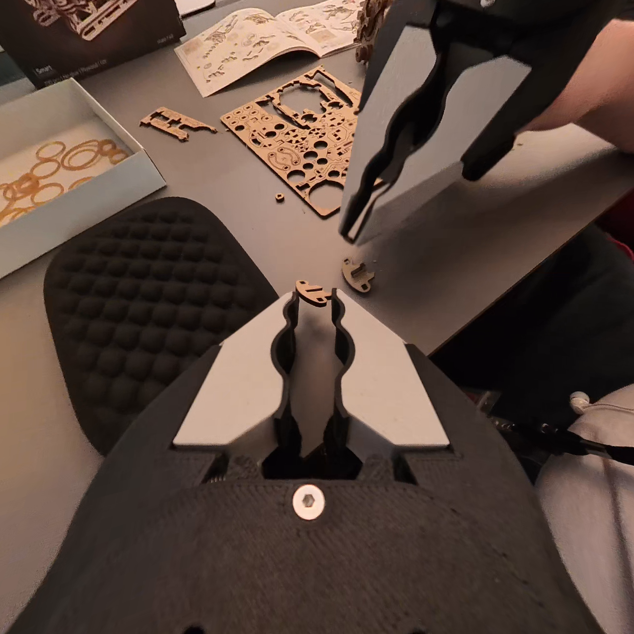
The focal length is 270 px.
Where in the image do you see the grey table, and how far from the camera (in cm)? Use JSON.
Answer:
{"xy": [247, 226], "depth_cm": 21.3}

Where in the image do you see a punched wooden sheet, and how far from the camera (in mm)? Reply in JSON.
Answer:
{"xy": [301, 144], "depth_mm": 249}

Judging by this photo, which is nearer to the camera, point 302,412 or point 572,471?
point 302,412

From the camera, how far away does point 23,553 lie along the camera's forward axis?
12.9cm

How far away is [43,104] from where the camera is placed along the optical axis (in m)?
0.27

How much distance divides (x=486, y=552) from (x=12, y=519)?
0.703 ft

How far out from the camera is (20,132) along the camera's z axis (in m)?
0.27

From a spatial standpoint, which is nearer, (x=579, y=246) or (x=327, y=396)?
(x=327, y=396)

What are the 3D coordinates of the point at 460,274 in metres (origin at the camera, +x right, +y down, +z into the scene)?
(0.098, -0.029, 0.182)

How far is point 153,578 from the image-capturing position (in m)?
0.04

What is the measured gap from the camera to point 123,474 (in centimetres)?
5.8

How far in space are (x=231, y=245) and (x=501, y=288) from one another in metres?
0.18

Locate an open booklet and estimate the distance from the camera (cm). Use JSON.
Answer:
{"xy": [257, 44], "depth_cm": 31.5}

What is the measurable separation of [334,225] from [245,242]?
7.1 cm

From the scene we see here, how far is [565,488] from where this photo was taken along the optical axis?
0.599 ft

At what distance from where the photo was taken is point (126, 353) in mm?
153

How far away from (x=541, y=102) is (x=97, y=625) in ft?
0.65

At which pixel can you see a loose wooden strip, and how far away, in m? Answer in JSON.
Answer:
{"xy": [176, 123], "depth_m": 0.282}

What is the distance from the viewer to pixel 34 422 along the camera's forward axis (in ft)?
0.51

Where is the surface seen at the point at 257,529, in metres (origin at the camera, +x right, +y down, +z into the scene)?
(-0.010, 0.037, 0.047)

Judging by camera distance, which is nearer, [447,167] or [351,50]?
[447,167]
